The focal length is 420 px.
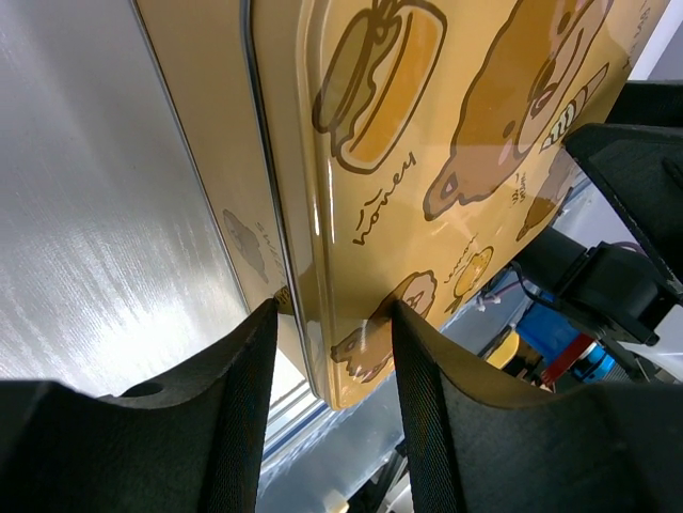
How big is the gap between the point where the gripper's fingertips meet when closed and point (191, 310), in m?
0.06

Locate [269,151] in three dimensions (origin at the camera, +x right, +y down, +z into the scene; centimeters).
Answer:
(-1.4, -2.1, 8.3)

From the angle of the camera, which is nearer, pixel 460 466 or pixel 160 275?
pixel 460 466

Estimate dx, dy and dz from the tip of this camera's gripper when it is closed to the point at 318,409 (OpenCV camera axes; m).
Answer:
(-0.017, 0.107, 0.197)

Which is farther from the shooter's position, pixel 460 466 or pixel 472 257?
pixel 472 257

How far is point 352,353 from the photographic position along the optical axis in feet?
0.47

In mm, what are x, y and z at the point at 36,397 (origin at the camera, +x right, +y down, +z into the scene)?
(-24, 11, 33)

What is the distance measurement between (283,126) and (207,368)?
5.0 cm

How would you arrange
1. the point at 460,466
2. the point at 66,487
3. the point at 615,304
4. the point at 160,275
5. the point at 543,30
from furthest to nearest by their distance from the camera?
1. the point at 615,304
2. the point at 160,275
3. the point at 543,30
4. the point at 460,466
5. the point at 66,487

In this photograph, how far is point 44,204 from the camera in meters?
0.10

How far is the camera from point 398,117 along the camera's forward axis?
3.29 inches

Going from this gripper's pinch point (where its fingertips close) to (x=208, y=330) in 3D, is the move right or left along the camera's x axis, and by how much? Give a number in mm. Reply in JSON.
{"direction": "left", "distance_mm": 55}

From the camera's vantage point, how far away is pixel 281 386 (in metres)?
0.27

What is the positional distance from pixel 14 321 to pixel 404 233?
11.2 centimetres

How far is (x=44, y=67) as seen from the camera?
0.287ft

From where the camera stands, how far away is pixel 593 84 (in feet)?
0.52

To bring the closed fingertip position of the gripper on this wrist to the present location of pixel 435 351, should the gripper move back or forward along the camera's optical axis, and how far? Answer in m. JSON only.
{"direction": "back", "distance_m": 0.053}

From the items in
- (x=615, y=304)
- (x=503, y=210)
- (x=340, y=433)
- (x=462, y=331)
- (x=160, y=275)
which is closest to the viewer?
(x=160, y=275)

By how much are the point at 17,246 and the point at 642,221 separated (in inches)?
8.80

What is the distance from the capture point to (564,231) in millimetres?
709

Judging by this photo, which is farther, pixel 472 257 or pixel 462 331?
pixel 462 331

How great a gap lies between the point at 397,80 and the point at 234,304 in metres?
0.13

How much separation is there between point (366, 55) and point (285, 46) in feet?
0.04

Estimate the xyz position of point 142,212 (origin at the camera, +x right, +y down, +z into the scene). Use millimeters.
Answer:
(-60, -14, 125)

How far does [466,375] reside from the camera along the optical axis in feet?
0.27

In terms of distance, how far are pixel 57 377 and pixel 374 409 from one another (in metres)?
0.40

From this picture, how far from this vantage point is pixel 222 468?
0.07 meters
